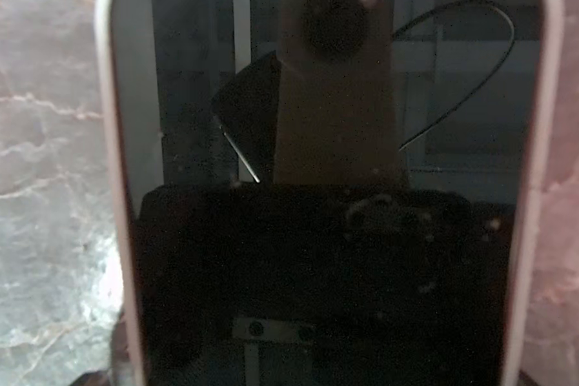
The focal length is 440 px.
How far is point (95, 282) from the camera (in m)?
0.097
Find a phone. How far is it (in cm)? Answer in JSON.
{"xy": [329, 68], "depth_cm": 7.8}
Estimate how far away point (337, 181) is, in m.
0.081
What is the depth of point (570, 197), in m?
0.085
